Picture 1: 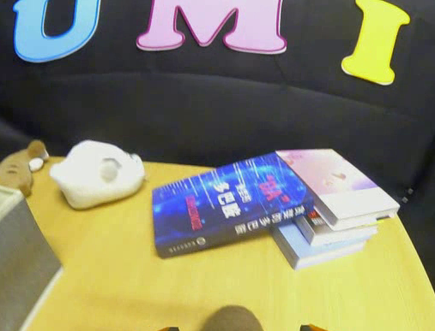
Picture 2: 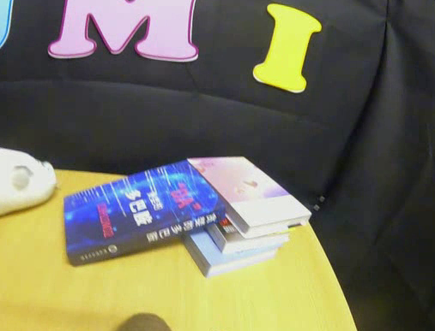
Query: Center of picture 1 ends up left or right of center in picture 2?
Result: left
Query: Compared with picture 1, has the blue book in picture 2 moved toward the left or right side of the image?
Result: left
